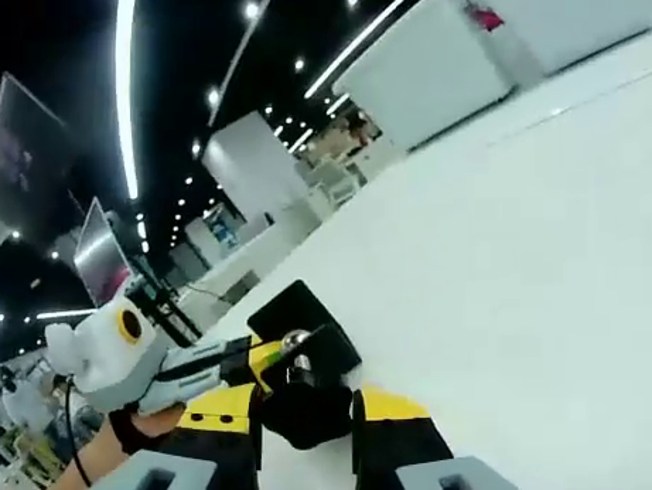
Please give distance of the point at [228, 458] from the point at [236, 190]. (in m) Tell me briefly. Roughly 4.735 meters.
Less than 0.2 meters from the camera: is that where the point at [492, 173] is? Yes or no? no
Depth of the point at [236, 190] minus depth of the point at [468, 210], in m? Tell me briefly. Something like 4.260 meters.
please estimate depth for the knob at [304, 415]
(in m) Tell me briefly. 0.106 meters, roughly.
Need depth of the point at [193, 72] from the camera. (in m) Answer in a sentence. That's 3.080 meters.
